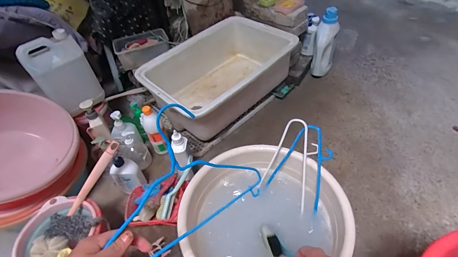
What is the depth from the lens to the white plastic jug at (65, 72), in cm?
89.1
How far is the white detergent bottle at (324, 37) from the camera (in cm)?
116.0
